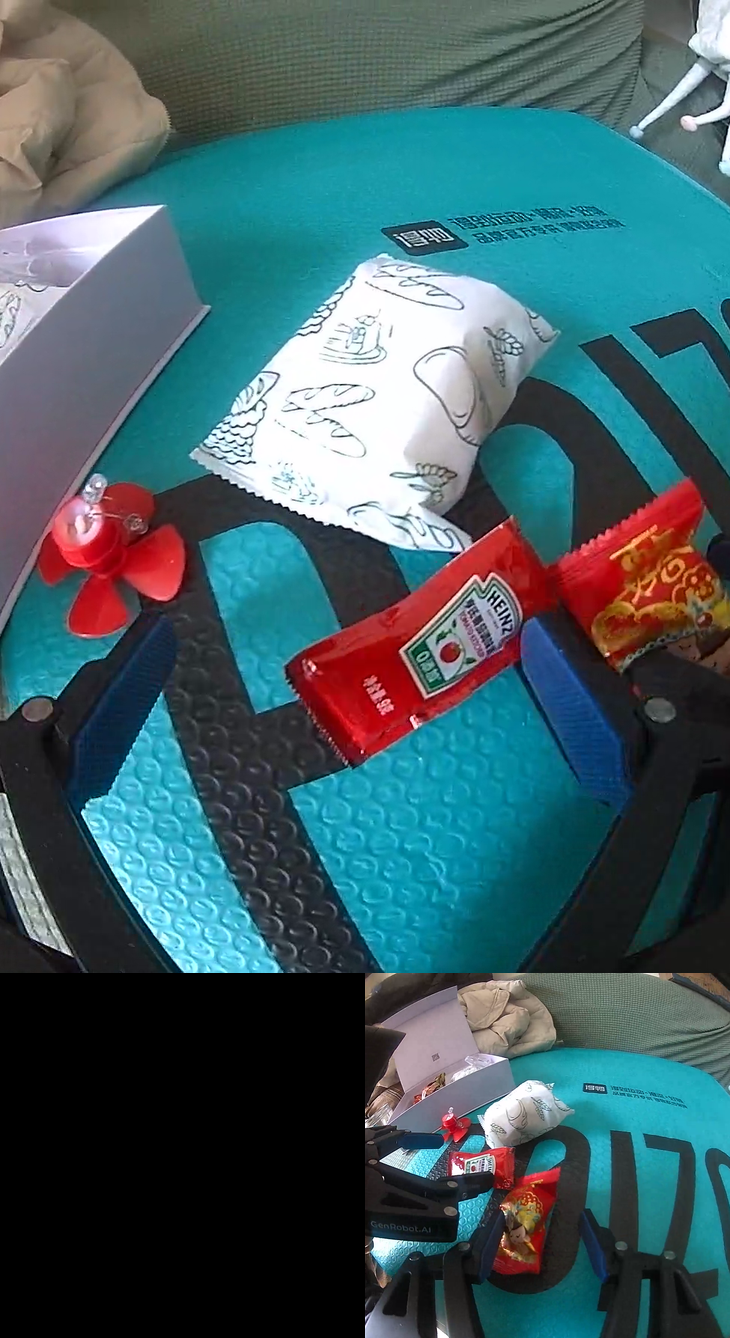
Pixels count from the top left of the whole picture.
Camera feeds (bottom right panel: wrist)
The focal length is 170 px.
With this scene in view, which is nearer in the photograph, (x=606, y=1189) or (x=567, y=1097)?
(x=606, y=1189)

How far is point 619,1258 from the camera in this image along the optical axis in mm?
65

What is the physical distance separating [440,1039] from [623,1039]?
20.92 inches

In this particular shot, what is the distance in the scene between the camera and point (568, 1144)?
0.585 feet

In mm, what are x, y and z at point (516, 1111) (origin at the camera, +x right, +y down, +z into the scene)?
(-29, -42, 157)

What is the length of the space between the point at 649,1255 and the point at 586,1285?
0.163 feet

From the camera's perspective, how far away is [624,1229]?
0.11 metres

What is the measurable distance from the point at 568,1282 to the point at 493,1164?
0.11m

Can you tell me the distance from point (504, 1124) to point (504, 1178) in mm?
53

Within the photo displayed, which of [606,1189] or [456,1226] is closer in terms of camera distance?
[456,1226]

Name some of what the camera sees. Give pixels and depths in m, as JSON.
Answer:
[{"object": "red candy packet", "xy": [527, 1223], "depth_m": 0.100}, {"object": "teal mat", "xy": [641, 1108], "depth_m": 0.214}]

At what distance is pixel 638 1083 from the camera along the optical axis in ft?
0.89

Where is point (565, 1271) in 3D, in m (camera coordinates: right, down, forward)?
(0.013, 0.078, 0.097)

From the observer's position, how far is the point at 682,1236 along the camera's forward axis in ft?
0.32

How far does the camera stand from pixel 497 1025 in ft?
1.24

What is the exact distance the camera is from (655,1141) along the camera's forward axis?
0.17m

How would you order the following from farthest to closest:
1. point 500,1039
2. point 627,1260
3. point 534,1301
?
point 500,1039 > point 534,1301 > point 627,1260

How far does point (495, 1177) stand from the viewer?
0.453 feet
